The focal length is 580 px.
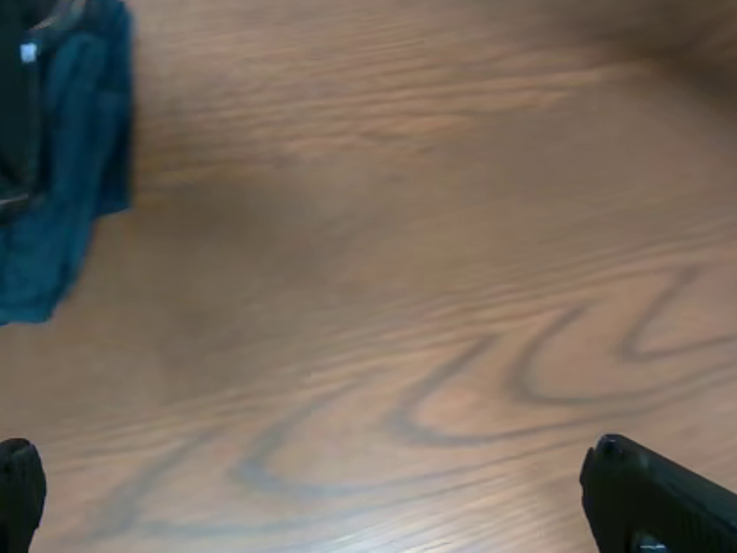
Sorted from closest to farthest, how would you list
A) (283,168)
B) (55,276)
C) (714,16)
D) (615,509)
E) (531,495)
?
1. (615,509)
2. (55,276)
3. (531,495)
4. (283,168)
5. (714,16)

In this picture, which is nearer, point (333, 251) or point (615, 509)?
point (615, 509)

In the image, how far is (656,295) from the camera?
0.490m

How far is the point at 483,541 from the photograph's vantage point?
0.411 meters

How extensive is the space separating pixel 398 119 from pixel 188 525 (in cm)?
35.4

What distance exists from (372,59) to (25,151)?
295 millimetres

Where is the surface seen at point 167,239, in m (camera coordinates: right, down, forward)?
(-0.155, -0.028, 0.427)

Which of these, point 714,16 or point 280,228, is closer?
point 280,228

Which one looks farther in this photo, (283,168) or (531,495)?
(283,168)

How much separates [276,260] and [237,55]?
0.617ft

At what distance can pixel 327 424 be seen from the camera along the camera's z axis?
0.413m

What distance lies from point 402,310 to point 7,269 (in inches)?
10.85

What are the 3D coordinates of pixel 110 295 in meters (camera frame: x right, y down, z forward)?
(-0.191, 0.014, 0.408)

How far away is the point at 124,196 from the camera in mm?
405

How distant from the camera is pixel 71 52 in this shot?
0.372m

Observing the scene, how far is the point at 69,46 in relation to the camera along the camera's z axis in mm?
371

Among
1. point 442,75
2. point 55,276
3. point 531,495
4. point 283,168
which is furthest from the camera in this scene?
point 442,75

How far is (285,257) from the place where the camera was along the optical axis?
44.1cm

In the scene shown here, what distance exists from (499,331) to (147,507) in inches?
11.21

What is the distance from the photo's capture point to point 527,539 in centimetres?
41.7

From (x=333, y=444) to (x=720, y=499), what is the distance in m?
0.355

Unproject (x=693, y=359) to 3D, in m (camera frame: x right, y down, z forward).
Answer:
(0.256, 0.066, 0.480)

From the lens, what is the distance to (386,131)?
487 mm
